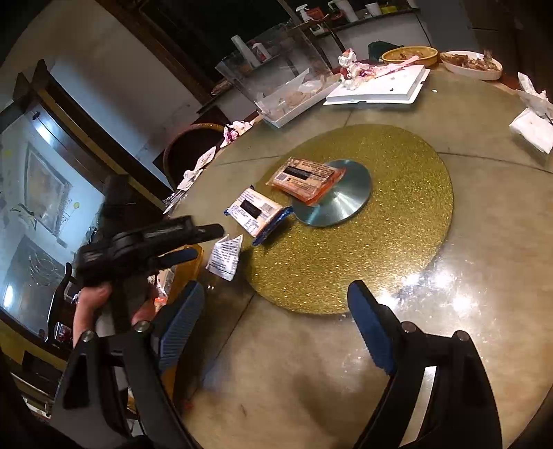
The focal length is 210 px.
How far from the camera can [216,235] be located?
24.0 centimetres

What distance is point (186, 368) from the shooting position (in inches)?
10.59

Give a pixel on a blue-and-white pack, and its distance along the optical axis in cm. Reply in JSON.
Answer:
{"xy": [257, 212], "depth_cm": 29.7}

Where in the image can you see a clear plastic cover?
[276,69]

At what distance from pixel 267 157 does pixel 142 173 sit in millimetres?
1470

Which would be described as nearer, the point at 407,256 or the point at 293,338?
the point at 407,256

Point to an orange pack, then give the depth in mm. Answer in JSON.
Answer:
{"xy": [306, 179], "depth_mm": 283}

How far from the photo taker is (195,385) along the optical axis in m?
0.24

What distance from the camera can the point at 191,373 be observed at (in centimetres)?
25.8

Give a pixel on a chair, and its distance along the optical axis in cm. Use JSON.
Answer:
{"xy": [193, 145], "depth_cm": 152.9}

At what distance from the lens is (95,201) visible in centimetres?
116.3

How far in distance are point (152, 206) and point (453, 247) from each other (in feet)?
5.65

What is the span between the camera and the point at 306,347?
0.665ft

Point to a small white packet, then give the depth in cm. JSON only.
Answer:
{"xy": [226, 257], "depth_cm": 27.5}

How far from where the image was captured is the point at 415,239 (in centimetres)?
17.9

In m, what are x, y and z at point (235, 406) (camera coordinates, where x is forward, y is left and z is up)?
(0.194, 0.048, -0.225)

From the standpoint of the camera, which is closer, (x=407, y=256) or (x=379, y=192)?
(x=407, y=256)

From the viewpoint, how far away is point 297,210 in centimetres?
29.2

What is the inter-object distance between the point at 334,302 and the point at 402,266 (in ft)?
0.25

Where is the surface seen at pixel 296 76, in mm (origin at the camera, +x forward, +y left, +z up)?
(444, -57, 388)

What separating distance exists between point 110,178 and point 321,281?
0.817 ft

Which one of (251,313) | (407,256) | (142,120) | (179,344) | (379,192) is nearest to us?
(179,344)

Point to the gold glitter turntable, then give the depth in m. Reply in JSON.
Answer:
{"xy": [380, 241], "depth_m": 0.203}
